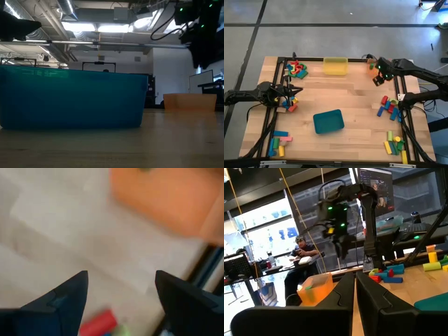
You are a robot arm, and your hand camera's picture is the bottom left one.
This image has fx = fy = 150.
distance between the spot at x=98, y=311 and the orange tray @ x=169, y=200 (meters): 0.22
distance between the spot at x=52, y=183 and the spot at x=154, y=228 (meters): 0.18
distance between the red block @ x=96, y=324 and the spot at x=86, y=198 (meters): 0.20
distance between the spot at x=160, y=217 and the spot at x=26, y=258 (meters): 0.23
